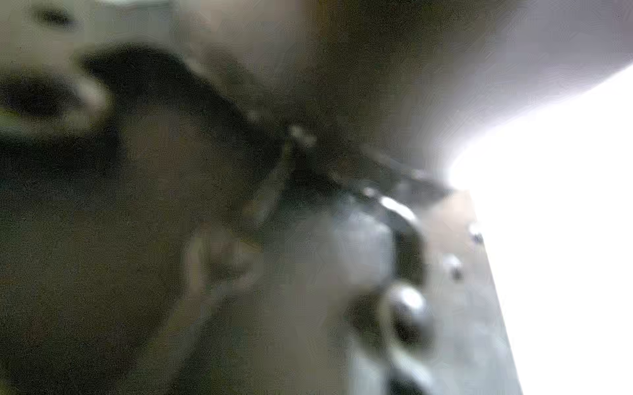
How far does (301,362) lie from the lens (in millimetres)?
52

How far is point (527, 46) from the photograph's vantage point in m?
0.039

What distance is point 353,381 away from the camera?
0.054 metres

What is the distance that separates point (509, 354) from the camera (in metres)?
0.080

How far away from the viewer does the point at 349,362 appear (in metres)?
0.055

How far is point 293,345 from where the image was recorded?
0.053m

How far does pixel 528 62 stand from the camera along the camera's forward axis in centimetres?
3.9

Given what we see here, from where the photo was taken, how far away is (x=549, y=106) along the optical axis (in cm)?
4.4
